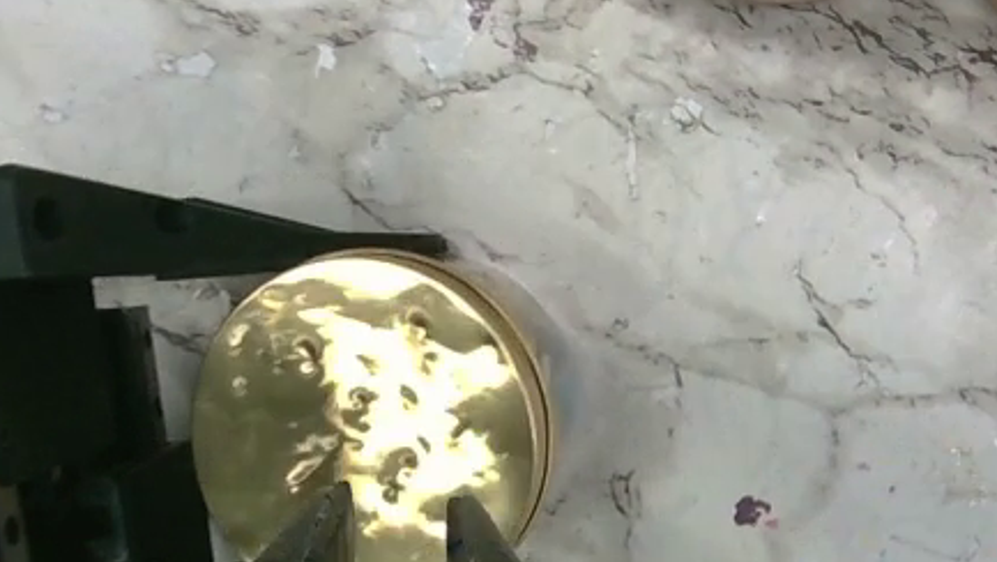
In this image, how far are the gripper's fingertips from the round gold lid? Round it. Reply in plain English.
The round gold lid is located 2 inches from the end effector's fingertips.
